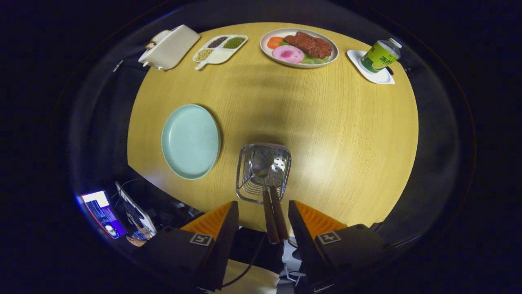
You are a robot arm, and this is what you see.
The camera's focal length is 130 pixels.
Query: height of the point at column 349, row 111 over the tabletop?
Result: It's 0 millimetres up.
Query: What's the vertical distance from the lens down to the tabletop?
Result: It's 273 millimetres up.
